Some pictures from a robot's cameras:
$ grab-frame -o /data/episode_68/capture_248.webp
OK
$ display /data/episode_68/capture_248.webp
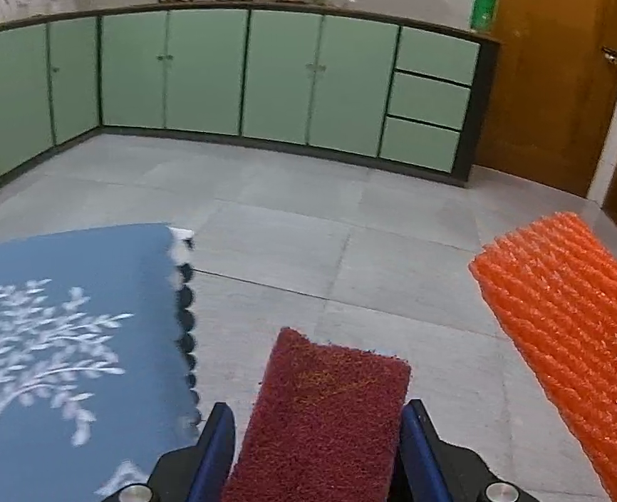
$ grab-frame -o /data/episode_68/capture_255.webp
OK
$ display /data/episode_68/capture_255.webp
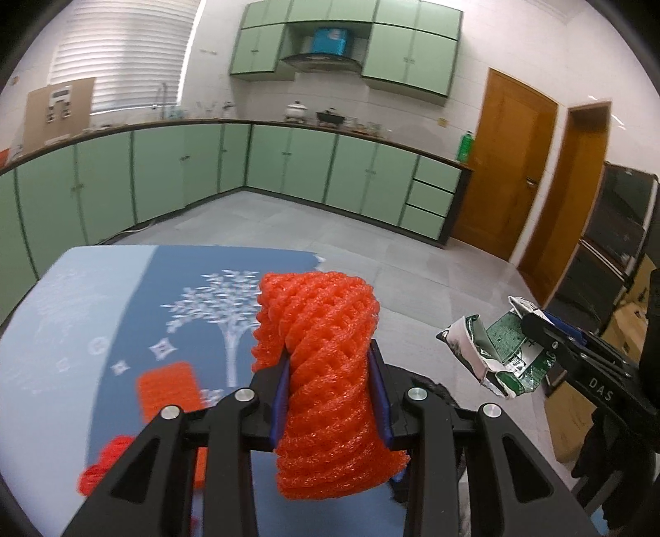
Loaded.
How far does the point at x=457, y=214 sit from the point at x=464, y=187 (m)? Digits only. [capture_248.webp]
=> 0.37
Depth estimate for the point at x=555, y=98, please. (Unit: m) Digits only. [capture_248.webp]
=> 2.17
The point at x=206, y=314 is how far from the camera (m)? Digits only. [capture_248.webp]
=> 1.08
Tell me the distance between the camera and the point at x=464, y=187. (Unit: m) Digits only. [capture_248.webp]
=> 2.09
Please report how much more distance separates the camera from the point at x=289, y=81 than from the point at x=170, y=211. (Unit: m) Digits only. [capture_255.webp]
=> 0.43
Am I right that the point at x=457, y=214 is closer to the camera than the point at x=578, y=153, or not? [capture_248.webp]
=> Yes.
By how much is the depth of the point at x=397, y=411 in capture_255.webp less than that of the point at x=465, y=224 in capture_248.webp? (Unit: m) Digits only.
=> 1.63
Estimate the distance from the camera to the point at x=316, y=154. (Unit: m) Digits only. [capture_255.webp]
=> 2.07
